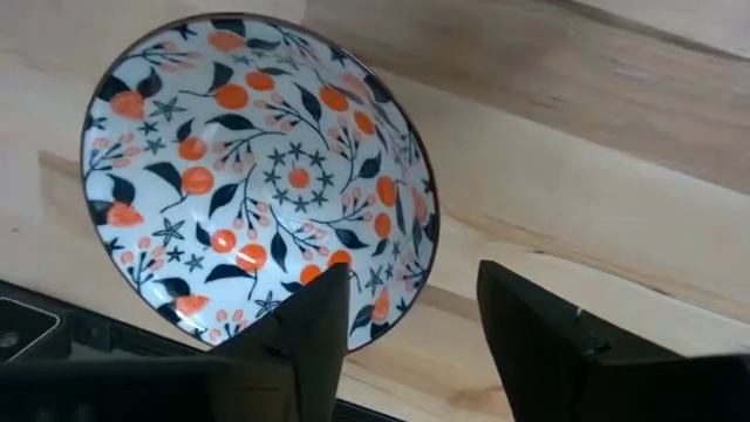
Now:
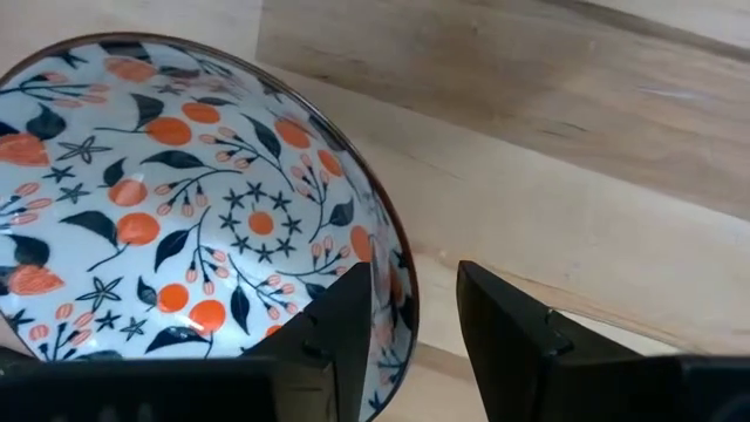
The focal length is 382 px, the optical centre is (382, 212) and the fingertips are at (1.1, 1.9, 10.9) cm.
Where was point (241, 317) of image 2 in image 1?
[280, 258]
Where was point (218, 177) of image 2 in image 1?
[265, 138]
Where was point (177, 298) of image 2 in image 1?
[227, 241]
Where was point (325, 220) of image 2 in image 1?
[354, 175]
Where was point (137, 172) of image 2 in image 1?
[201, 132]
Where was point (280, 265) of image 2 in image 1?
[314, 214]
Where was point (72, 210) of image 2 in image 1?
[152, 159]
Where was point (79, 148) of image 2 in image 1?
[165, 107]
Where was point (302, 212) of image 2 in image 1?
[335, 168]
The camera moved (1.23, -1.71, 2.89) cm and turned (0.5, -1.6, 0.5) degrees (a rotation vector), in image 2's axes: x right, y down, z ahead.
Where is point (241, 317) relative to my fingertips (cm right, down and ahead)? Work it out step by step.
Same point in image 1: (280, 258)
Lens distortion: small
Without the rotation = (280, 258) rotated by (-0.5, 1.6, -0.5) degrees = (292, 262)
Parallax in y = 262 - 317 = -55 px
Pixels from centre = 262 - 212 = 50 px
Depth = (focal length * move down - pixels from centre * move ahead) / parallax = (382 * (-1.71) - 50 * 2.89) / (-55) = (-653.22 - 144.5) / (-55) = -797.72 / (-55) = 14.5 cm
Right of the camera = (x - centre x) * depth / focal length = (241 - 382) * 14.5 / 382 = -5.4 cm
Down from the camera = (y - centre y) * depth / focal length = (317 - 212) * 14.5 / 382 = 4.0 cm
From the fingertips = (right, down, depth) - fingertips = (-5.4, 4.0, 14.5) - (1.1, 1.9, 10.9) = (-6.5, 2.1, 3.6) cm
Between the fingers? no
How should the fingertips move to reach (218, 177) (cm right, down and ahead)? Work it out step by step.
Same point in image 1: (265, 138)
Lens distortion: small
Without the rotation = (265, 138) rotated by (-0.5, 1.6, -0.5) degrees = (276, 143)
Parallax in x = 276 - 218 = 58 px
Pixels from centre = 276 - 382 = -106 px
Depth = (focal length * move right - pixels from centre * move ahead) / parallax = (382 * 1.23 - (-106) * 2.89) / 58 = (469.86 - (-306.34)) / 58 = 776.2 / 58 = 13.4 cm
Right of the camera = (x - centre x) * depth / focal length = (218 - 382) * 13.4 / 382 = -5.8 cm
Down from the camera = (y - centre y) * depth / focal length = (177 - 212) * 13.4 / 382 = -1.2 cm
From the fingertips = (right, down, depth) - fingertips = (-5.8, -1.2, 13.4) - (1.1, 1.9, 10.9) = (-6.9, -3.1, 2.5) cm
Between the fingers? no
